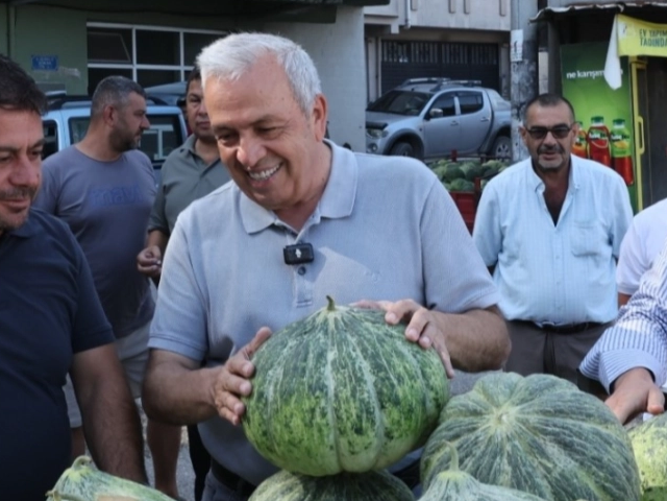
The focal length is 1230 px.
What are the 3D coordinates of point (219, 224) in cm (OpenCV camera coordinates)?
(-29, -6, 307)

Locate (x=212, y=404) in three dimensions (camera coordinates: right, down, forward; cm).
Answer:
(-26, 33, 266)

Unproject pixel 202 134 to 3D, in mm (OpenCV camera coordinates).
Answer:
(-651, -580, 6092)

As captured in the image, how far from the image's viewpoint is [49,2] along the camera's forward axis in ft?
59.2

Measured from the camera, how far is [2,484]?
3015 millimetres

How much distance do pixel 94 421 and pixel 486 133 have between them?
23.1 metres

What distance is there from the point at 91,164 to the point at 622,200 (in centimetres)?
275

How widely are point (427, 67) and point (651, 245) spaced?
28469mm

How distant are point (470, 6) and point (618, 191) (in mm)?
28348

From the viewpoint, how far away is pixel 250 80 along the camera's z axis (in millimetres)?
2718

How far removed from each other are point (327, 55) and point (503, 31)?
14.9m

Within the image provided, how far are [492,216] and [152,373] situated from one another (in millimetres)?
3592

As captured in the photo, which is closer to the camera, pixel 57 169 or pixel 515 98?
pixel 57 169

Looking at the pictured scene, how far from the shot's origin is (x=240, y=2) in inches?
793

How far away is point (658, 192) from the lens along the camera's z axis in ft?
49.7

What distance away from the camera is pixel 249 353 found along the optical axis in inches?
96.5

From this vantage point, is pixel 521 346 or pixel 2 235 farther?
pixel 521 346

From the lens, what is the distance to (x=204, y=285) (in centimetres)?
306

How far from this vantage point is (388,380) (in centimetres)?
224

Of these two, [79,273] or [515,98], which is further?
[515,98]

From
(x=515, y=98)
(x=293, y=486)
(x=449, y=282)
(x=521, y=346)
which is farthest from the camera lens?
(x=515, y=98)

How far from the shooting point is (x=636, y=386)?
9.68 feet

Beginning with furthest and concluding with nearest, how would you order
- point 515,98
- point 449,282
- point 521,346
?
point 515,98 → point 521,346 → point 449,282
